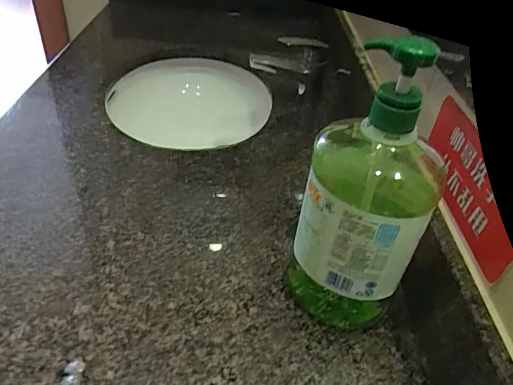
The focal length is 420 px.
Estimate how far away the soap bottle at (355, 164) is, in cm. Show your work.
Endpoints: (407, 35), (344, 329)
Actual size ≈ 26.6 cm
Size in pixels = √((407 - 344)² + (329 - 35)²) = 301 px
Depth = focal length · actual size / size in pixels = 420 · 26.6 / 301 = 37.1 cm
